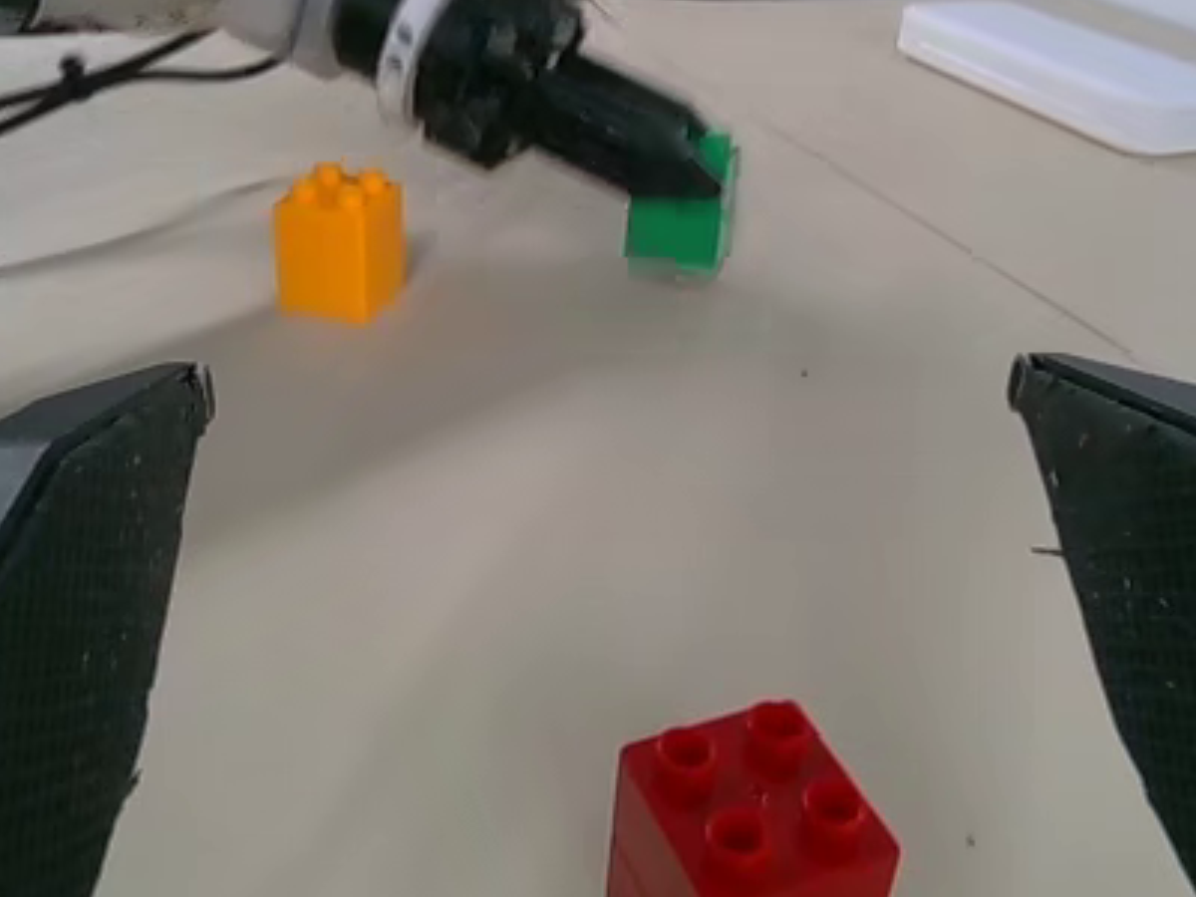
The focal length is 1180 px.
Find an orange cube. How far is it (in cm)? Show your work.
Location: (336, 222)
Edges: (340, 171), (340, 321)
Apparent span = 321 - 171 = 150 px
Physical span: about 4.7 cm
Distance = focal length * physical span / apparent span = 1180 * 4.7 / 150 = 37.0 cm
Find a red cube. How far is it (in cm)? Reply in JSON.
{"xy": [754, 865], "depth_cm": 15.9}
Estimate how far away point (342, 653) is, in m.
0.24
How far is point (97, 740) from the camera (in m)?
0.08
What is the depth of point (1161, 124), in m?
0.56
